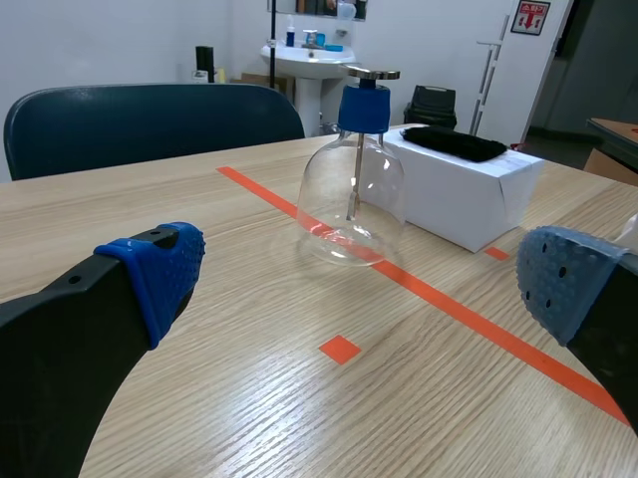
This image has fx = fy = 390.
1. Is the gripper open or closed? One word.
Open
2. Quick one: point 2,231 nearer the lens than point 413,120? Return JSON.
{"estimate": true}
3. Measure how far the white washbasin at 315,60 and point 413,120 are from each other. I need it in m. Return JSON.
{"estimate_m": 0.66}
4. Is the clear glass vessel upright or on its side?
The clear glass vessel is standing upright.
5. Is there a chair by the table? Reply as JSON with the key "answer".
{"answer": "yes"}
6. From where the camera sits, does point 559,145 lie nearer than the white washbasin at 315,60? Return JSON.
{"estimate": false}
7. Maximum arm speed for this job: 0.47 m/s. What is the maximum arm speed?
0.47 m/s
